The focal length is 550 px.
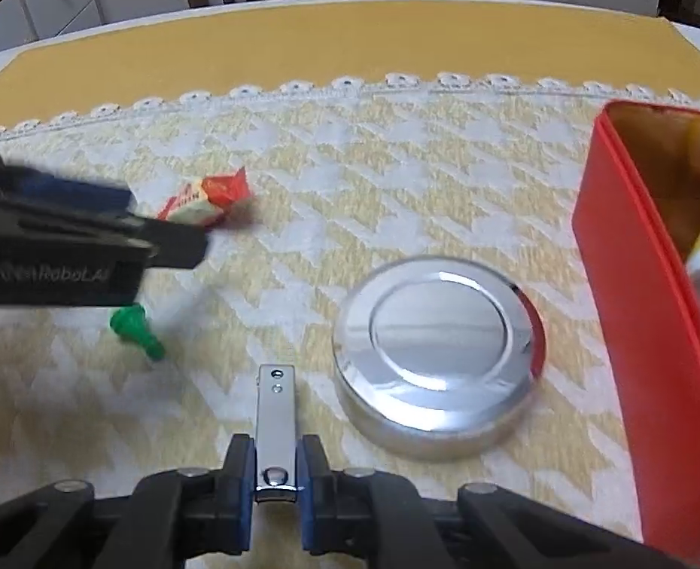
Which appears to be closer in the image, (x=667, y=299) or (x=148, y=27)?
(x=667, y=299)

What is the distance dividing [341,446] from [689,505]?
0.118 m

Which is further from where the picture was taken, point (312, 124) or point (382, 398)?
point (312, 124)

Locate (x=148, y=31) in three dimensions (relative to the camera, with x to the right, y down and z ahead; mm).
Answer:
(-182, -242, 467)

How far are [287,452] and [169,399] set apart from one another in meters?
0.089

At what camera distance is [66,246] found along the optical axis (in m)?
0.121

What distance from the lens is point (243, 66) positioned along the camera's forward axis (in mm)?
391

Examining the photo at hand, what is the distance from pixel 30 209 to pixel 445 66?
31.4 centimetres

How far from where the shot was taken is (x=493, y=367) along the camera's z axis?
0.591 ft

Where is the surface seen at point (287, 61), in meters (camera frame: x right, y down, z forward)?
(-0.042, -0.164, 0.389)

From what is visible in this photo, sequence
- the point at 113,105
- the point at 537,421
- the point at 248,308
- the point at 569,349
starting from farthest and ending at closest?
1. the point at 113,105
2. the point at 248,308
3. the point at 569,349
4. the point at 537,421

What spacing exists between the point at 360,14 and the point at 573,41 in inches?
7.09

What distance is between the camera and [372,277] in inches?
8.25

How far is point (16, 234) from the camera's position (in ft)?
0.361

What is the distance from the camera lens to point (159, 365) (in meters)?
0.215

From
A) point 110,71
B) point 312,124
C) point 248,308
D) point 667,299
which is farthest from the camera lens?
point 110,71

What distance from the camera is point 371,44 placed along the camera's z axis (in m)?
0.402

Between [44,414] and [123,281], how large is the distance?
10.5 centimetres

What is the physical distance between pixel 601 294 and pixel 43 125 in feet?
1.257

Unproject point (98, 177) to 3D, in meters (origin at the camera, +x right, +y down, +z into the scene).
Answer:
(-0.149, -0.066, 0.309)

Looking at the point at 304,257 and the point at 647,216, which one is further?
the point at 304,257

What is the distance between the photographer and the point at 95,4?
102.8 cm

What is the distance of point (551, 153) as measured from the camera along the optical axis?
0.982 feet
